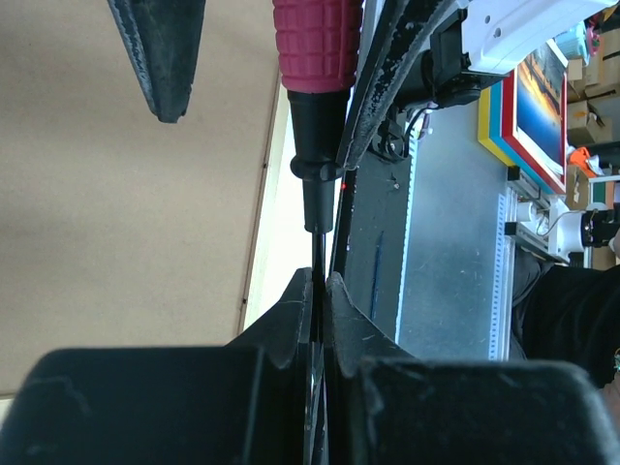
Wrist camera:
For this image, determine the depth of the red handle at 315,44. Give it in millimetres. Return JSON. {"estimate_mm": 86}
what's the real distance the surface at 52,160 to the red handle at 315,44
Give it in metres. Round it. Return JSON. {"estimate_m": 0.22}
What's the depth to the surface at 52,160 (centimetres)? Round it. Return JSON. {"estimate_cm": 24}
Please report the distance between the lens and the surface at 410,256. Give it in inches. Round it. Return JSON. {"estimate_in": 21}
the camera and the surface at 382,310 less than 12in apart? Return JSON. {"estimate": false}
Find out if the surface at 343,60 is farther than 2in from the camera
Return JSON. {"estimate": true}
